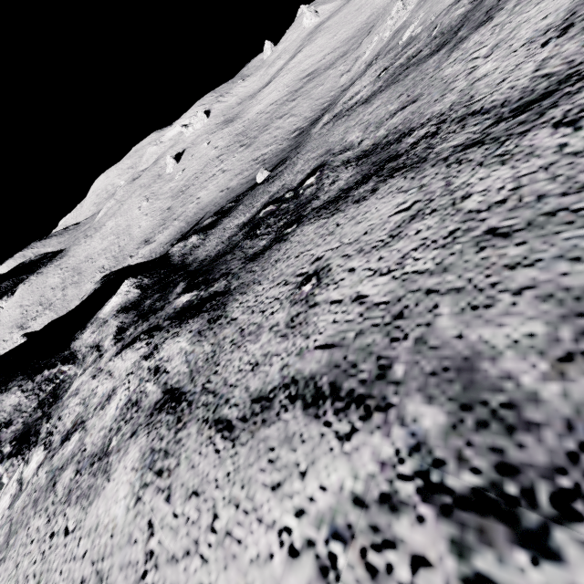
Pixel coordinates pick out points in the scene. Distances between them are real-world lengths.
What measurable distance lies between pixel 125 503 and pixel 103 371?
5.13 ft

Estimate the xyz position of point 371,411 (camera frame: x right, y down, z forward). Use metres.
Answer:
(0.23, 0.34, 0.82)

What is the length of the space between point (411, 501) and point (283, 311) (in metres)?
0.98

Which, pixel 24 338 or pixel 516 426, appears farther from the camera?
pixel 24 338

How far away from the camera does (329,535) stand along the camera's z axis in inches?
27.2

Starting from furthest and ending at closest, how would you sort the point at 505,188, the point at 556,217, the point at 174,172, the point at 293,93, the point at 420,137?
the point at 174,172, the point at 293,93, the point at 420,137, the point at 505,188, the point at 556,217

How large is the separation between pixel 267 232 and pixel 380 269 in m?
1.67

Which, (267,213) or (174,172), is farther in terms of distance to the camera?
(174,172)

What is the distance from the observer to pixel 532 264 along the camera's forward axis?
0.81 meters

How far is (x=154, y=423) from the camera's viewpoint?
1511 mm

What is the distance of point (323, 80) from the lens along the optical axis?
34.0m

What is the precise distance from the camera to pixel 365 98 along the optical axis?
12.4 ft

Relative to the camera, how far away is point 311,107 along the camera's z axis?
3044cm

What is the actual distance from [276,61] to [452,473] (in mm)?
75546

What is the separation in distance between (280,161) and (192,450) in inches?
863

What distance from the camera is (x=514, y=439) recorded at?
589 mm

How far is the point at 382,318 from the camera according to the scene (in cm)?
103

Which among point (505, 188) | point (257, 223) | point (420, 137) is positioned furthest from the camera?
point (257, 223)

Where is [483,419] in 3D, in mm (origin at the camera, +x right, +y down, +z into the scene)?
(423, 281, 646)

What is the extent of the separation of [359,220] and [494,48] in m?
1.64

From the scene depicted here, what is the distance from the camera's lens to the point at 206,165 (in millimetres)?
44594

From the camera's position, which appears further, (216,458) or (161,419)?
(161,419)

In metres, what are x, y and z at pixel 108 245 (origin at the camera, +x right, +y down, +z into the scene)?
(-33.39, -8.37, 53.03)
